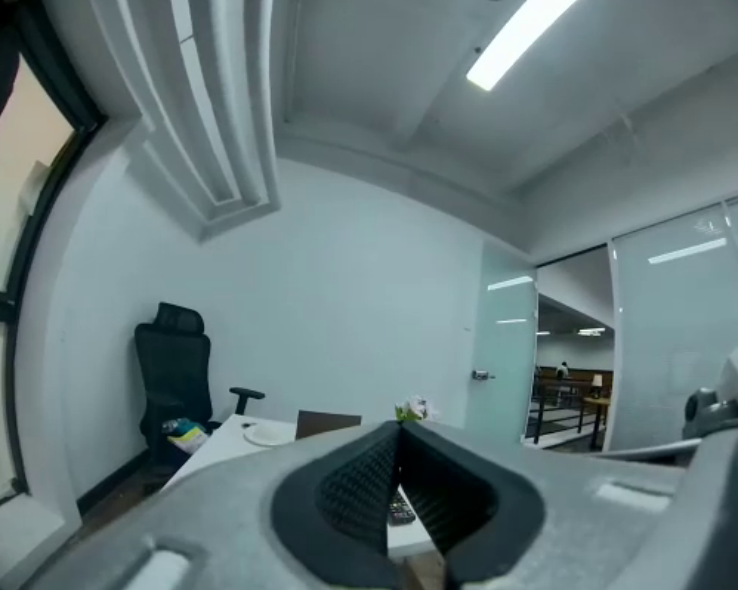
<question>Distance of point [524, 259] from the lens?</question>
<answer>2.25 m</answer>
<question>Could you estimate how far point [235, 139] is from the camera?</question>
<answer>1.06 m</answer>
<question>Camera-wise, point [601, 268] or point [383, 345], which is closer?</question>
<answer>point [383, 345]</answer>
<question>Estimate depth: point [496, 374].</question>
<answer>1.86 m</answer>
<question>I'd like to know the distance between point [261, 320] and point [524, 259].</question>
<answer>2.74 m</answer>
